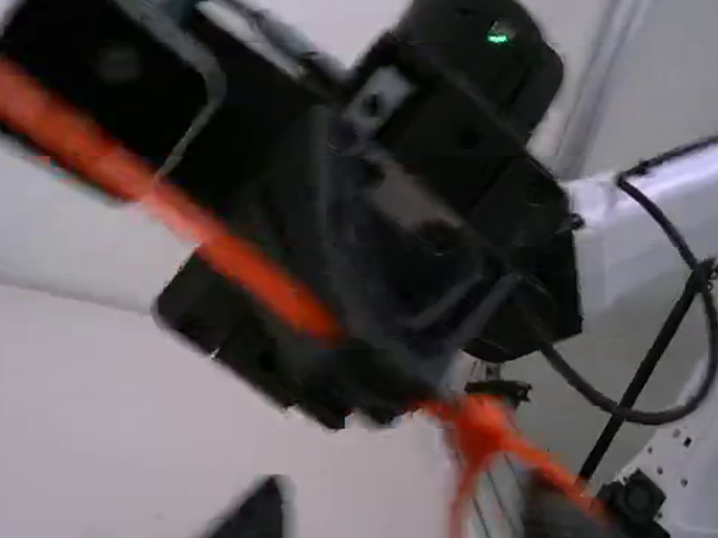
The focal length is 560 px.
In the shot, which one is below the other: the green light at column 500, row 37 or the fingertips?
The fingertips

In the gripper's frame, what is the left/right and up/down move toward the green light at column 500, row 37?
Right 37 mm; up 69 mm

